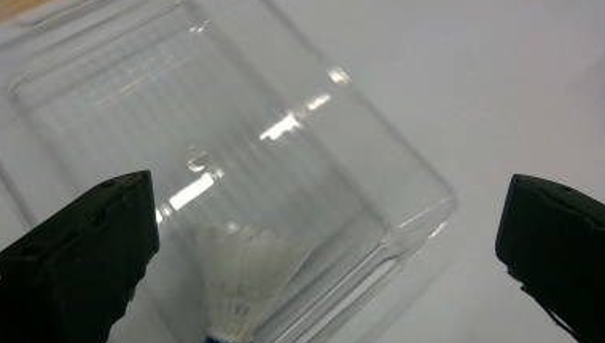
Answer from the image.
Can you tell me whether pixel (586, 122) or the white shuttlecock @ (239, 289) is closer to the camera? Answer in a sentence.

Between pixel (586, 122) and the white shuttlecock @ (239, 289), the one that comes first in depth is the white shuttlecock @ (239, 289).

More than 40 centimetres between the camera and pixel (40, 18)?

no

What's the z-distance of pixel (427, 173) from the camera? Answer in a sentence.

Looking through the camera, pixel (427, 173) is about 25.5 centimetres away.

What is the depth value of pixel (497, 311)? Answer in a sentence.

The range from the camera to pixel (497, 311) is 22.6 centimetres.

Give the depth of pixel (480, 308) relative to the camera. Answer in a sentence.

The z-distance from the camera to pixel (480, 308) is 22.6 centimetres.

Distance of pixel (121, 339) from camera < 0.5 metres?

yes

